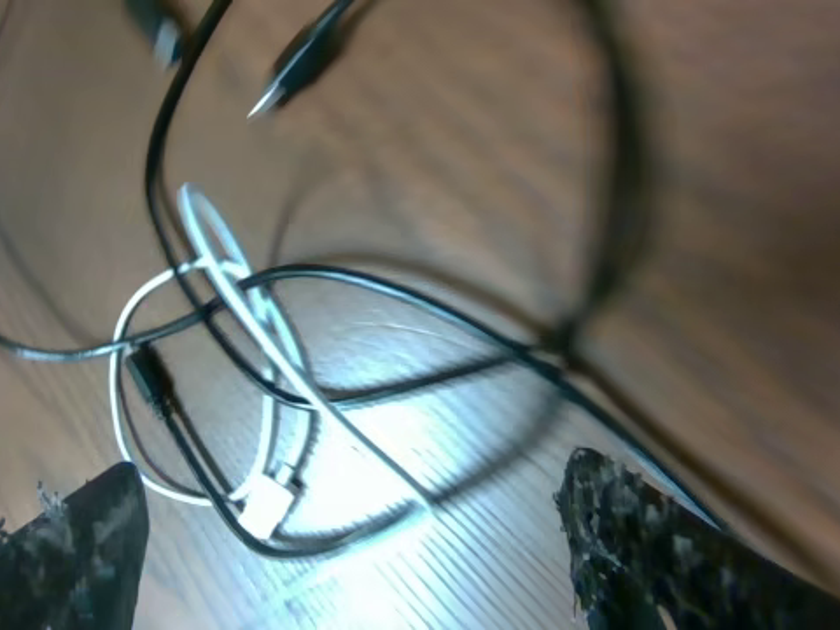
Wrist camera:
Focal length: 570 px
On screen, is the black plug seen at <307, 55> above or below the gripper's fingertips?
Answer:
above
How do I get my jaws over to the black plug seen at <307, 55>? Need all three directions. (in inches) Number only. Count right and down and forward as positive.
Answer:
-0.5, -2.8, 5.3
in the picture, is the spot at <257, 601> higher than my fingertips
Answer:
no
